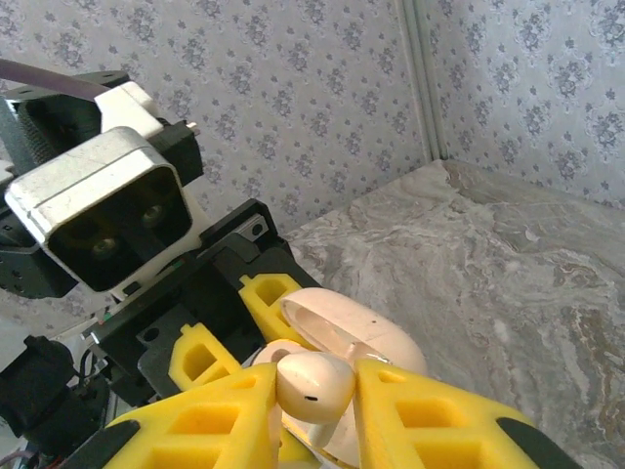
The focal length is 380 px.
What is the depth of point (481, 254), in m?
0.52
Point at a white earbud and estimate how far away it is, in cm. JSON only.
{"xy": [315, 385], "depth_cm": 7.9}
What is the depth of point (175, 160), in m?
0.13
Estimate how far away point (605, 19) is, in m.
0.43
